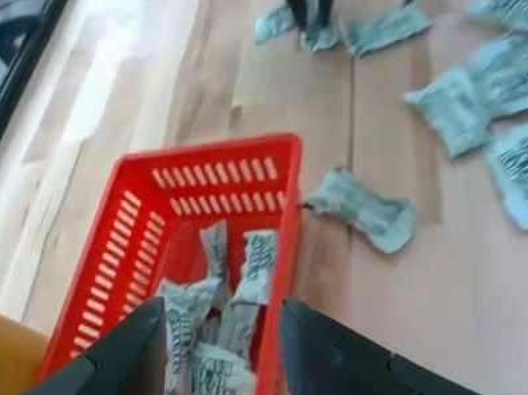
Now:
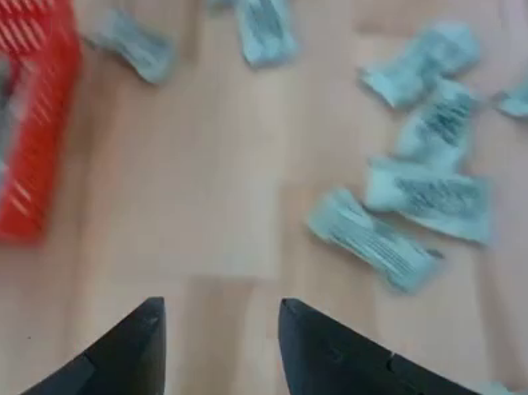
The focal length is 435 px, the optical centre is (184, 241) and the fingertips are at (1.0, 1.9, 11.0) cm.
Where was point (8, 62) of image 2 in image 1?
[225, 228]
